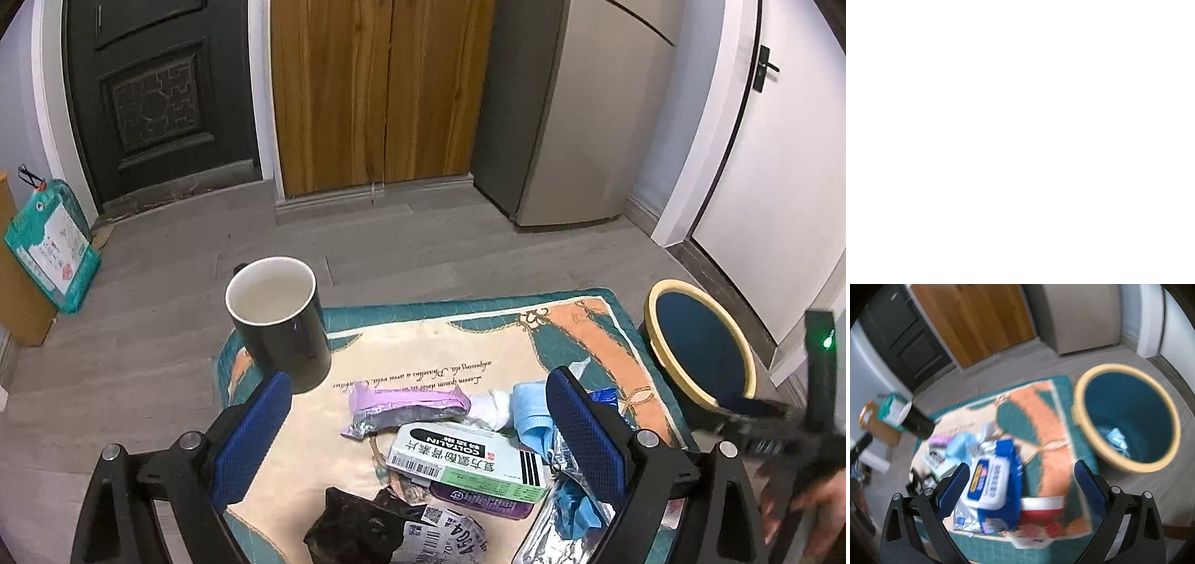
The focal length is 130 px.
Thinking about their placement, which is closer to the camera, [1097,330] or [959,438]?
[959,438]

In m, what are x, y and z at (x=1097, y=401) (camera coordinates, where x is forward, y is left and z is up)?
(0.317, -0.203, 0.069)

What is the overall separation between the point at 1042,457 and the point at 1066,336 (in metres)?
0.714

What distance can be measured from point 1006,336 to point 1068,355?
0.433m

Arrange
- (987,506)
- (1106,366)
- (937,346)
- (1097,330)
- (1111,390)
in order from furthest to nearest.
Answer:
(937,346)
(1097,330)
(1111,390)
(1106,366)
(987,506)

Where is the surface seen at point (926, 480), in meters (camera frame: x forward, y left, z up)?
(0.228, 0.223, -0.125)

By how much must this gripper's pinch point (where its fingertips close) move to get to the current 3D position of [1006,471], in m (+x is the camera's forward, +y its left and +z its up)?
(0.069, 0.026, -0.034)

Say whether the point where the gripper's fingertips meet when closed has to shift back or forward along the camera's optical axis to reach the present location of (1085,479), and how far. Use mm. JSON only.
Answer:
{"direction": "back", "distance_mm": 40}

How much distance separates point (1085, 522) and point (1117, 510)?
14.0cm

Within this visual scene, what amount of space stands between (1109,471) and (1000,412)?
38.8 centimetres

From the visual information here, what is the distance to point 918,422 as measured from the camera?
303 millimetres

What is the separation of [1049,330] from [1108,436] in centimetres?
66.8

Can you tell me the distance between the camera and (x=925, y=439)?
0.344 metres

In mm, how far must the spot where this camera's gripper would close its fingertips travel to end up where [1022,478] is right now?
99

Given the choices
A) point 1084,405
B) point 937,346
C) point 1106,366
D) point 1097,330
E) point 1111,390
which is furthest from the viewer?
point 937,346

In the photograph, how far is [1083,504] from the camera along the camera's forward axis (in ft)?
0.517

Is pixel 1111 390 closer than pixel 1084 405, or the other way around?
pixel 1084 405

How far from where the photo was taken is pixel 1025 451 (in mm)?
239

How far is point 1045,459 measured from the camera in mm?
219

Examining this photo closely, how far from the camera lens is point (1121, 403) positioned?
31.0cm

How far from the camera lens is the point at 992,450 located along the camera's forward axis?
0.237 m

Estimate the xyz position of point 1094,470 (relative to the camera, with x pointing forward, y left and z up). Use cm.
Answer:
(18.2, -11.5, -7.1)

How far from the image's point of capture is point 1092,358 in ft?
2.159

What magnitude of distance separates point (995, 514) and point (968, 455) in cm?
12.5

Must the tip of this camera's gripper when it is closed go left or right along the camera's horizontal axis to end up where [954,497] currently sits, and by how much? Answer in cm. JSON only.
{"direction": "left", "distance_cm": 5.0}

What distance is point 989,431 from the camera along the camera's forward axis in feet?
0.792

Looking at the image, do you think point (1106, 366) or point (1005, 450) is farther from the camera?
point (1106, 366)
